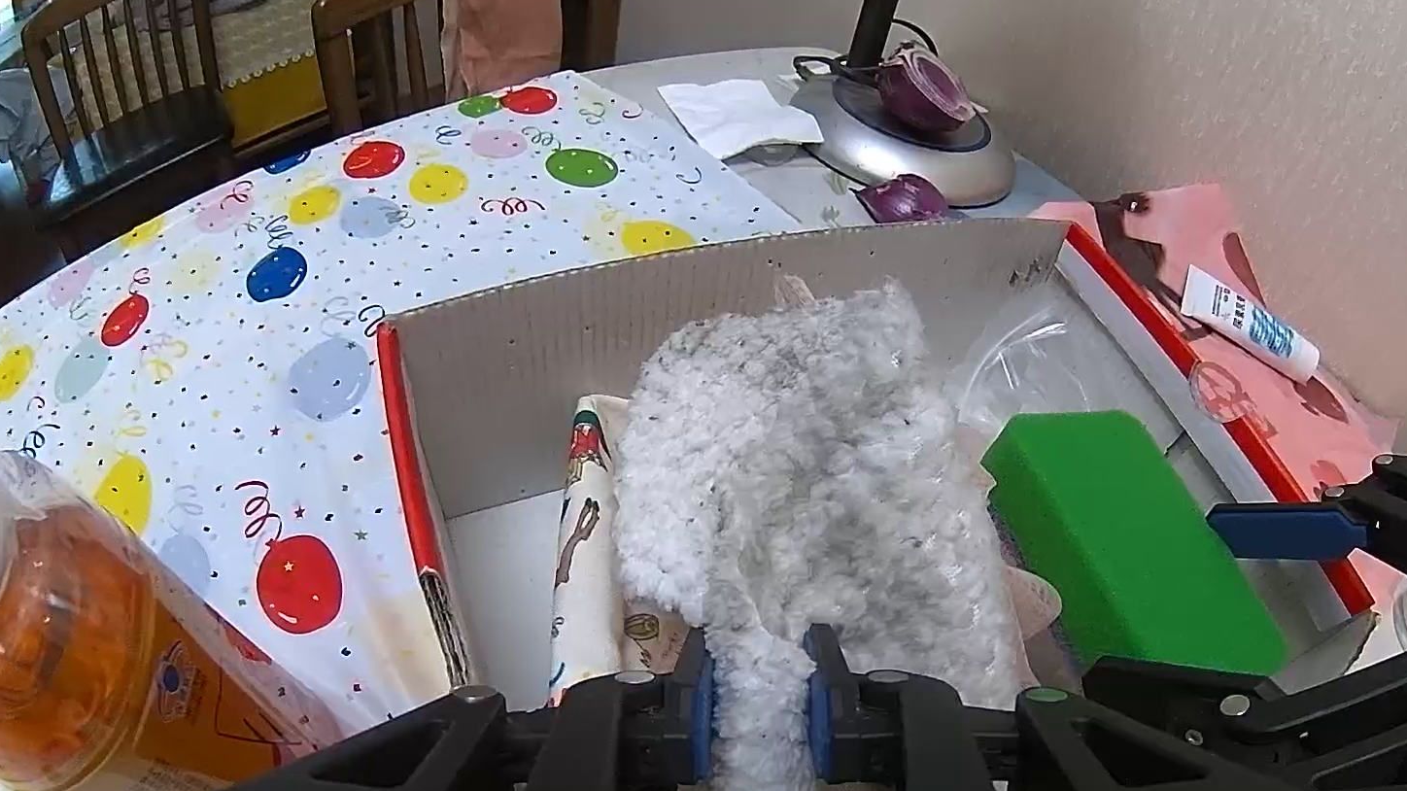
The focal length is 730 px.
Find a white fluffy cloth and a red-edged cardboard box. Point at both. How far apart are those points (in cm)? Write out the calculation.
White fluffy cloth: at (796, 483), depth ≈ 14.4 cm
Red-edged cardboard box: at (612, 306), depth ≈ 22.9 cm
Gap across the image ≈ 7.8 cm
Depth gap = 22.9 - 14.4 = 8.5 cm
Total distance = √(gap across the image² + depth gap²) = √(7.8² + 8.5²) = 11.5 cm
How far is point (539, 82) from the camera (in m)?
0.49
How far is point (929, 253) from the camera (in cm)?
27.5
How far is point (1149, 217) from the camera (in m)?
0.46
